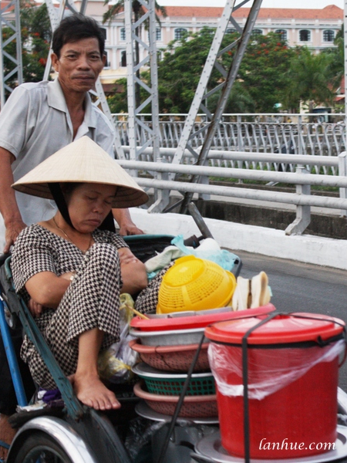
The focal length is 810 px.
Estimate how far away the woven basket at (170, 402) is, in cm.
253.9
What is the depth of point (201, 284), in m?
2.754
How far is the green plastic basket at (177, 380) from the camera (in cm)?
253.7
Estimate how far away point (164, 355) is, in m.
2.527
